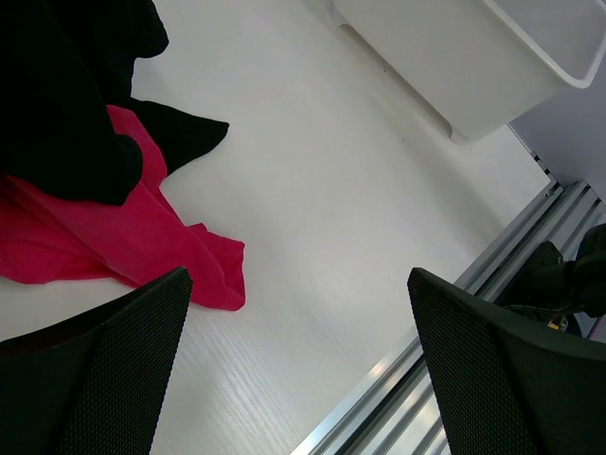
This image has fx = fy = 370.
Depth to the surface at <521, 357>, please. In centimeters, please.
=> 7.6 centimeters
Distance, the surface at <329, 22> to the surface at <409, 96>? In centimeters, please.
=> 16.0 centimeters
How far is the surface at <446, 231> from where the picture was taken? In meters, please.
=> 0.479 meters
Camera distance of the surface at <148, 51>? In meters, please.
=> 0.248 meters
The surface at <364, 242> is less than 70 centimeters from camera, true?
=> yes
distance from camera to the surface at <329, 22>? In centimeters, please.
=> 54.1 centimeters
